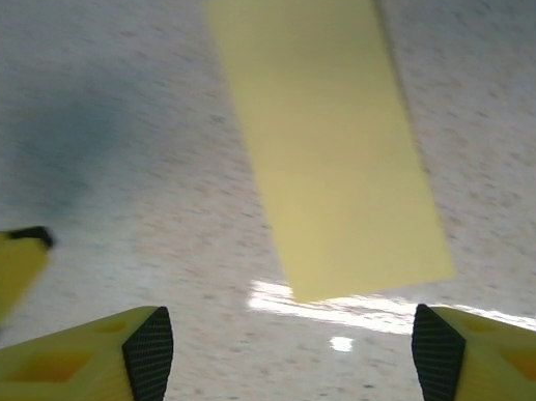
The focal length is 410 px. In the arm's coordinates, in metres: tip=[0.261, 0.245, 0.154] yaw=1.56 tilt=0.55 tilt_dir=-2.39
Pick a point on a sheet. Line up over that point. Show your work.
Sheet: at (332, 120)
Going straight down, the gripper lands at: (391, 221)
Offset right in the picture ≈ -0.033 m
Offset up in the picture ≈ 0.056 m
Picture right, in the arm's axes = (cos(yaw), sin(yaw)) = (cos(1.56), sin(1.56)) = (0.011, 1.000)
Picture up, in the arm's axes = (-sin(yaw), cos(yaw)) = (-1.000, 0.011)
Move = offset right × picture right + offset up × picture up = -0.033 × (0.011, 1.000) + 0.056 × (-1.000, 0.011) = (-0.056, -0.032) m
Target = tip + move = (0.261, 0.245) + (-0.056, -0.032) = (0.205, 0.213) m
Distance to move = √((-0.056)² + (-0.032)²) = 0.064 m
Lined up to begin with (within 0.02 m)? 0.064 ≥ 0.02, so no
